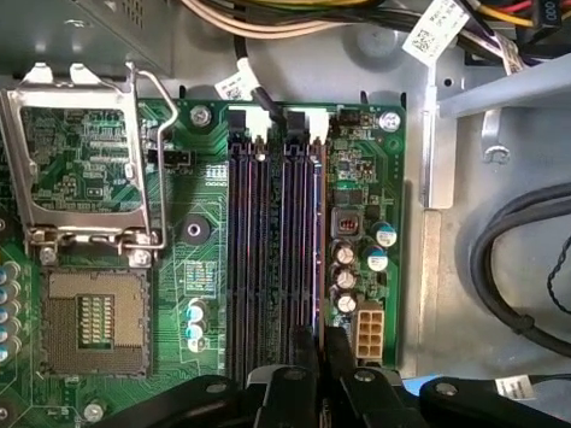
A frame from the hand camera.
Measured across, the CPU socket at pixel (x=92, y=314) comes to 41 millimeters.
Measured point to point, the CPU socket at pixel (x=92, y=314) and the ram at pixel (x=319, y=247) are 92 millimeters apart.
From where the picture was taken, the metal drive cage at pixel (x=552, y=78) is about 108 millimeters away.
